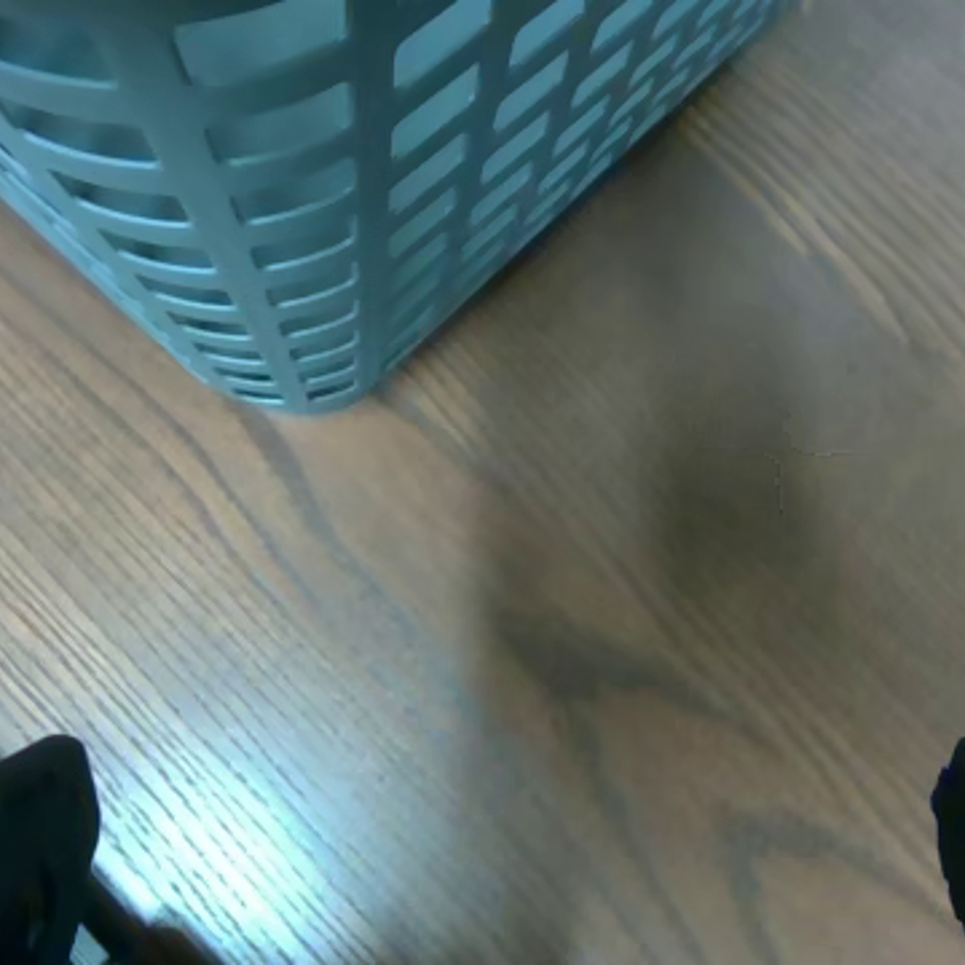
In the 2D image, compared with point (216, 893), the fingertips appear higher.
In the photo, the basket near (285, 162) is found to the left of the gripper.
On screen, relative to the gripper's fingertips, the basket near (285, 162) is higher.
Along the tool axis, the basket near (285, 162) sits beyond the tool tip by 9.6 cm.
